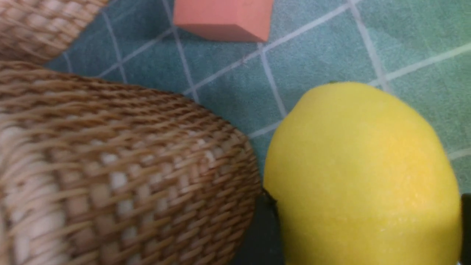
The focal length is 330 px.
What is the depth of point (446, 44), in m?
0.142
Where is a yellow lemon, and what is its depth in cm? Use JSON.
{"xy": [361, 173], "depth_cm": 9.5}
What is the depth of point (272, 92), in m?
0.179
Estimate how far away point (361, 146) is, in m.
0.098
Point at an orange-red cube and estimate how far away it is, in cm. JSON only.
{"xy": [225, 17], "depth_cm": 15.6}
